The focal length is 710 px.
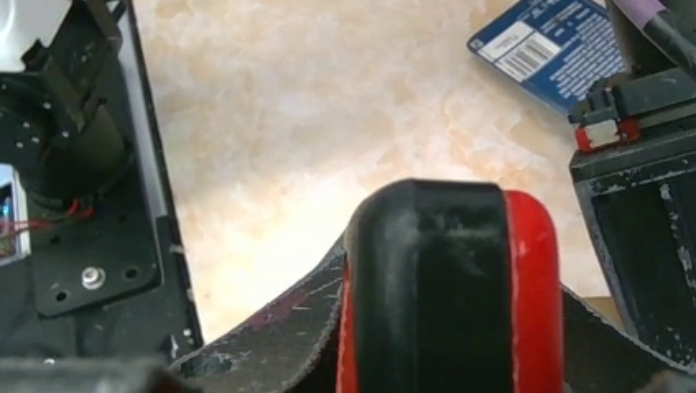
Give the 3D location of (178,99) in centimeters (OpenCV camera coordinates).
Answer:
(-12.0, -7.1, 53.6)

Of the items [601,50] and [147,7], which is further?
[147,7]

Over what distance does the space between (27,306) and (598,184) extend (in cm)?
37.6

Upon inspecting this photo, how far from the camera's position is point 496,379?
0.239 feet

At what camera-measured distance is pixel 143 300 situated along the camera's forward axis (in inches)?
17.92

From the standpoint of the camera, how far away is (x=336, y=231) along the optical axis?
46.7cm

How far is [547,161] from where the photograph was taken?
476 millimetres

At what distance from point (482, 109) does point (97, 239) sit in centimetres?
26.6

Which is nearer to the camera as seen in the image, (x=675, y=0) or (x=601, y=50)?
(x=675, y=0)

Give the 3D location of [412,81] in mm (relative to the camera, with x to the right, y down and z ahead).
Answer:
(48, -85, 522)

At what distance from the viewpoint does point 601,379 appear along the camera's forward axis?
0.076 m

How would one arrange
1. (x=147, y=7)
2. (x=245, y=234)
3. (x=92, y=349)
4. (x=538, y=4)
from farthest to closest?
(x=147, y=7) > (x=538, y=4) > (x=245, y=234) > (x=92, y=349)

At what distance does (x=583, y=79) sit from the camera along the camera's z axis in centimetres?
47.2

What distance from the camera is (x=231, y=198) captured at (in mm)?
488

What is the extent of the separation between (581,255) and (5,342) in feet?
1.126

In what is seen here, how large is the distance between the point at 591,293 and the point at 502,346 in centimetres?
38.1

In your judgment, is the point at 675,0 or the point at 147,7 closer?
the point at 675,0

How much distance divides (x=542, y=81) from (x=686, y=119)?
28.3 centimetres

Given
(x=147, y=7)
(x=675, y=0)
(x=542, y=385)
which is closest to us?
(x=542, y=385)

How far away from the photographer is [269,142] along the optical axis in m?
0.508

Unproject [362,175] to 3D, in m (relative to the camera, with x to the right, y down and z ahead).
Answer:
(0.011, -0.015, 0.486)

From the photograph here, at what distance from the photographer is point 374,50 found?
1.773 ft

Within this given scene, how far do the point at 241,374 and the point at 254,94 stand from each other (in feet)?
1.526
